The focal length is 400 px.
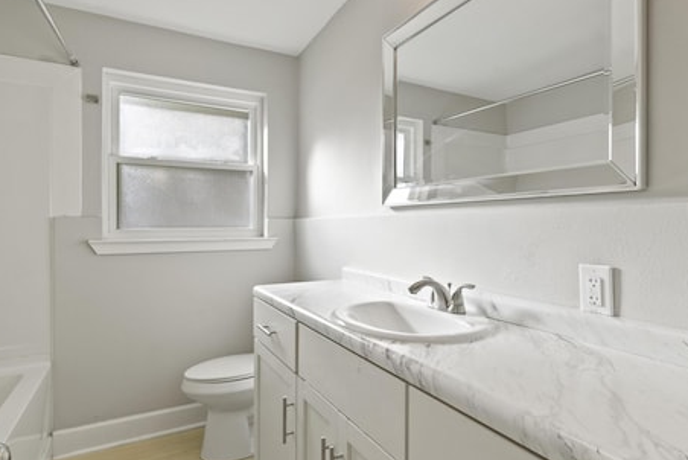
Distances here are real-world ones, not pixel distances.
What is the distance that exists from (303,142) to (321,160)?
0.35 m

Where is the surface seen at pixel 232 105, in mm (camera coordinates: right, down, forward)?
(-713, -811, 2602)

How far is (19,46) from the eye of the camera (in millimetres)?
1993

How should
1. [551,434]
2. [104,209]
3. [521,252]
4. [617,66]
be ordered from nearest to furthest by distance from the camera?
1. [551,434]
2. [617,66]
3. [521,252]
4. [104,209]

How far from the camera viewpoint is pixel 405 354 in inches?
33.1

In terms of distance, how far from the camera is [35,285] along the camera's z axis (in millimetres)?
2048

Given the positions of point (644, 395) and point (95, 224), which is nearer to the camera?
point (644, 395)

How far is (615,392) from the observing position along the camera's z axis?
653 millimetres

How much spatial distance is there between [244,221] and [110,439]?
1.38 m

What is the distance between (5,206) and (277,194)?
135 centimetres

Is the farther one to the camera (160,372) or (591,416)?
(160,372)

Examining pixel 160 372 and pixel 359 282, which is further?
pixel 160 372

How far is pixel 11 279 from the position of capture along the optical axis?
193 centimetres

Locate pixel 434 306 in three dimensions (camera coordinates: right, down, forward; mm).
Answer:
(308, 254, 1313)

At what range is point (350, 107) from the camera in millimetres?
2022

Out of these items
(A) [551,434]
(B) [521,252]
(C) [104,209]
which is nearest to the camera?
(A) [551,434]

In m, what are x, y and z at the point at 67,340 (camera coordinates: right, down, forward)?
(-1.42, 0.57, 2.19)

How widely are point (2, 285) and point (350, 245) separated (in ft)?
5.13

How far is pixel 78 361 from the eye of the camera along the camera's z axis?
221 centimetres

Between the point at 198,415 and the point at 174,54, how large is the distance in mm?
2133

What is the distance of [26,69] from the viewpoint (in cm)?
200

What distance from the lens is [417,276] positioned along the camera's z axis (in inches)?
61.0

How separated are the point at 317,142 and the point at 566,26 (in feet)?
5.30
